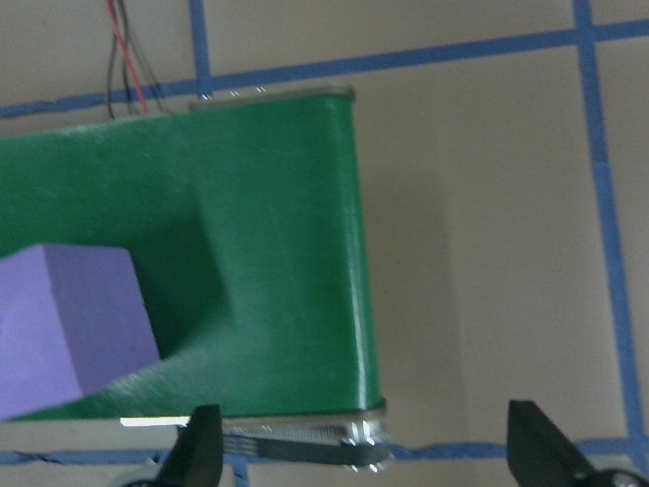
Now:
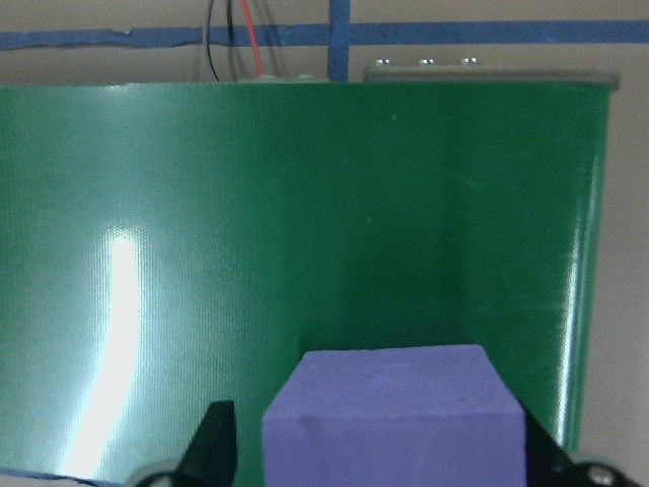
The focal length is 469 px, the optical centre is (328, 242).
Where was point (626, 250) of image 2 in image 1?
[465, 221]
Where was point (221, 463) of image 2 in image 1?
on the gripper
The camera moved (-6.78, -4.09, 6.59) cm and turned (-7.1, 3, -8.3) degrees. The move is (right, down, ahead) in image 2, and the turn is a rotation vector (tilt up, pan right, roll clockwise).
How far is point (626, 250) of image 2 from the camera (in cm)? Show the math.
Same point in image 1: (465, 221)
Lens distortion: small
With the camera's turn undone = (465, 221) rotated by (7.1, -3, 8.3) degrees = (446, 181)
Disparity in x = 446 - 626 = -180 px
Pixels from centre = 446 - 328 = 118 px
Depth = (focal length × move right - pixels from centre × move ahead) / disparity = (469 × (-6.78) - 118 × 6.59) / (-180) = (-3179.82 - 777.62) / (-180) = -3957.44 / (-180) = 22.0 cm
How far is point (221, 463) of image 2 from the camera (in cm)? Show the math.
Same point in image 1: it moves with the camera, so can't triangulate
Estimated depth ≈ 12.8 cm
